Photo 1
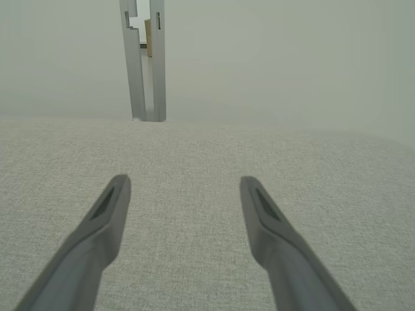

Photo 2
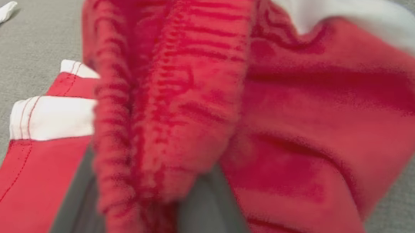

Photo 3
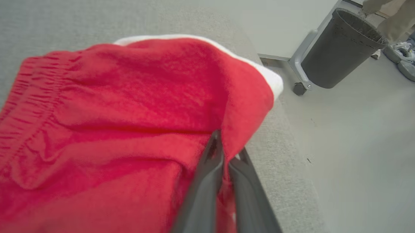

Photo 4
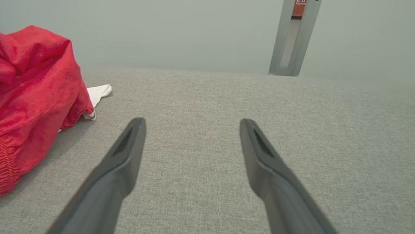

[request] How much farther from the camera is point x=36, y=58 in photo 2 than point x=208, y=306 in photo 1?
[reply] 11.9 cm
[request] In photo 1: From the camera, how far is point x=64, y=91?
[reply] 69.9 cm
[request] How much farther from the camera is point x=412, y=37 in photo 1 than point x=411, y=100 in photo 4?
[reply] 24.6 cm
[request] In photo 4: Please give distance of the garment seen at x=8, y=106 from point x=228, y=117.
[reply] 24.9 cm
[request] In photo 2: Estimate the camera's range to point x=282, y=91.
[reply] 12.2 cm
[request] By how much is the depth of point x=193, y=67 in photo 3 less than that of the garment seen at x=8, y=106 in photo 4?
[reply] 10.2 cm
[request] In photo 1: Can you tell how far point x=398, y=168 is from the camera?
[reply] 36.7 cm
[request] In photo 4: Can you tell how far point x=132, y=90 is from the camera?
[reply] 36.7 cm
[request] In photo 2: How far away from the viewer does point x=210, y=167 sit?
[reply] 7.6 cm
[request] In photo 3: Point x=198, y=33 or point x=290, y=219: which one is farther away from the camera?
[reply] point x=198, y=33
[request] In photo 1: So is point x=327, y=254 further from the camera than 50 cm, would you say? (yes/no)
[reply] no
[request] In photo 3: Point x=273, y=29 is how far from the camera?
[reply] 75.1 cm
